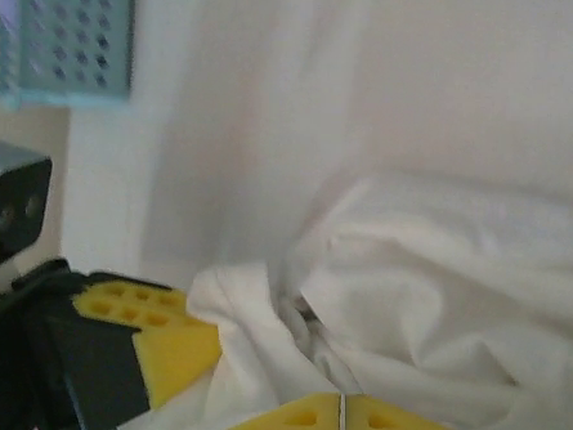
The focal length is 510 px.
[request] If the goal is to get the cloth near (493, 332) farther from the photo's vertical midline, should I tap its right or left side?
1: left 2: right
[reply] 1
[request] Tapping the light blue perforated plastic basket near (67, 57) on its left edge sends it which way, toward the centre or away from the centre of the image?
1: away from the centre 2: toward the centre
[reply] 2
